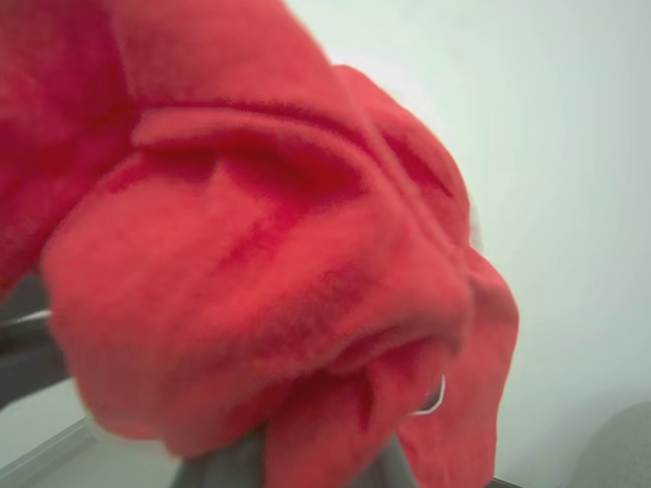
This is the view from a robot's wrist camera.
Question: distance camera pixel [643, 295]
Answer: 45.5 centimetres

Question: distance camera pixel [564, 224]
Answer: 48.3 centimetres

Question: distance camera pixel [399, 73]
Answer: 53.7 centimetres

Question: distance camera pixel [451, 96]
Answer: 51.4 centimetres

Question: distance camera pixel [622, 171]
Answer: 44.2 centimetres

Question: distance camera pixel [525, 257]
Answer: 51.4 centimetres

